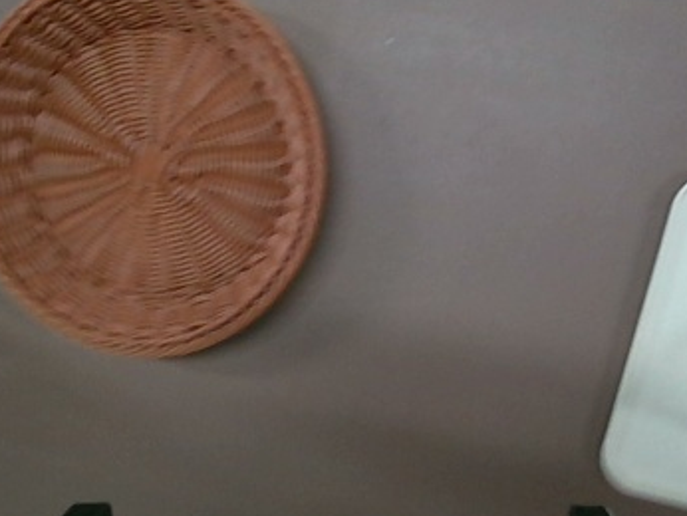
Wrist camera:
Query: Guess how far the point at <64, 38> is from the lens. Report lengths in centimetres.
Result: 62.0 centimetres or so.
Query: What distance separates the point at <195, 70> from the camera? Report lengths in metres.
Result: Depth: 0.616 metres.
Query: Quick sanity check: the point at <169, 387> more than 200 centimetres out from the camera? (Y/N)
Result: N.
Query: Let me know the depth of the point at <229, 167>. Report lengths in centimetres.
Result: Depth: 62.0 centimetres.
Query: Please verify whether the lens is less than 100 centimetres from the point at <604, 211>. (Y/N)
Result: Y.
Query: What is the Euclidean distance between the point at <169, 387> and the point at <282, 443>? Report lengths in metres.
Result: About 0.108 metres, straight-line.
